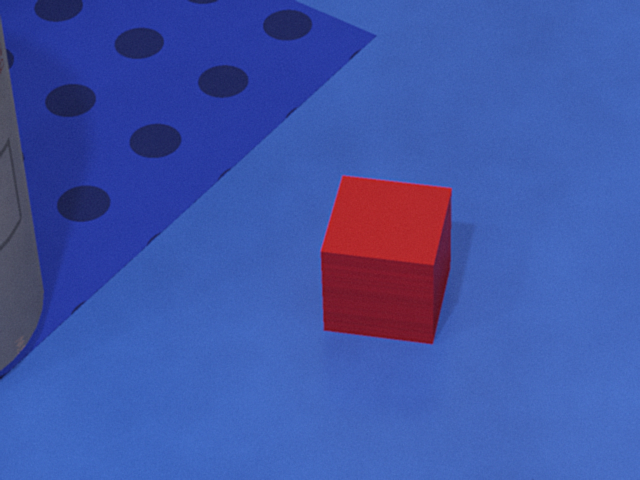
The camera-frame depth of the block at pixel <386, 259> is 62.7 cm.
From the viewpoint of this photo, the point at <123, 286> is 66.7 cm away.
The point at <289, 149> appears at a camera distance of 70.8 cm.
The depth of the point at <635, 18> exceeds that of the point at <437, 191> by 10.3 cm.
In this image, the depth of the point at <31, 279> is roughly 63.7 cm.
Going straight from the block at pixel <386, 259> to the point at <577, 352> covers 6.2 cm.
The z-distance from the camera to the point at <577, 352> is 64.3 cm.
